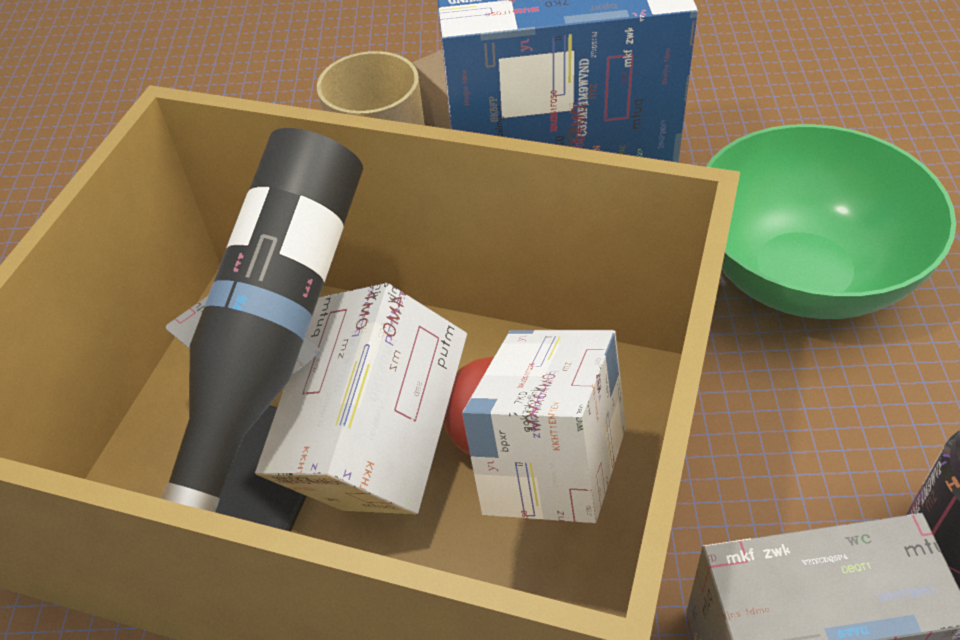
[request] Estimate the distance between the camera and the bottle near column 261, row 303. No need to be exact. Don't use digits.
[reply] twenty-one inches
[request] Farther one, the bowl near column 831, row 220 or the box near column 547, row 425?
[reply] the bowl
[request] From where the camera stands, is the spot at pixel column 244, row 166 or the spot at pixel column 287, row 189 closer?
[reply] the spot at pixel column 287, row 189
[request] please estimate depth for the spot at pixel column 614, row 436
No need to be exact. Don't use digits.
[reply] twenty-two inches
[request] What's the z-distance of the spot at pixel column 899, row 6 from the camera? No need to be exact. Don't use digits.
[reply] thirty-eight inches
[request] What is the depth value of the spot at pixel column 230, row 268? No need to be exact. Don't use digits.
[reply] twenty-two inches
[request] How far from the camera would you say the spot at pixel column 859, row 523 is? No need to be exact. Don't use digits.
[reply] twenty inches
